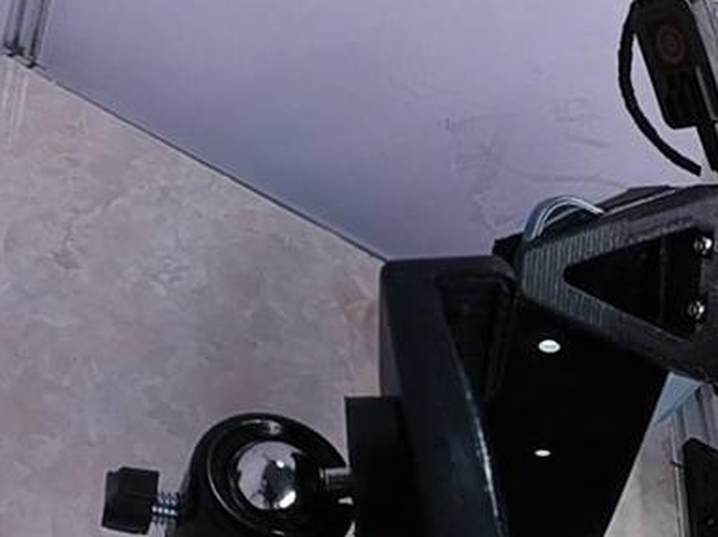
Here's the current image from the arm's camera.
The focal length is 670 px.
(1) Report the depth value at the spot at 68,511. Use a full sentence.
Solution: The photo places the spot at 68,511 at a depth of 28.0 centimetres.
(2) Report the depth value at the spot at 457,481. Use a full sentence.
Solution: The photo places the spot at 457,481 at a depth of 8.1 centimetres.
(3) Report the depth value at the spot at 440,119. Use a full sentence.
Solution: The photo places the spot at 440,119 at a depth of 55.5 centimetres.
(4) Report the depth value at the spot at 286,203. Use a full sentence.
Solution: The photo places the spot at 286,203 at a depth of 63.4 centimetres.
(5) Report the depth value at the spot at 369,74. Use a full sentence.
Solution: The photo places the spot at 369,74 at a depth of 55.2 centimetres.
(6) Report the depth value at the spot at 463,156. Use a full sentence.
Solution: The photo places the spot at 463,156 at a depth of 56.4 centimetres.
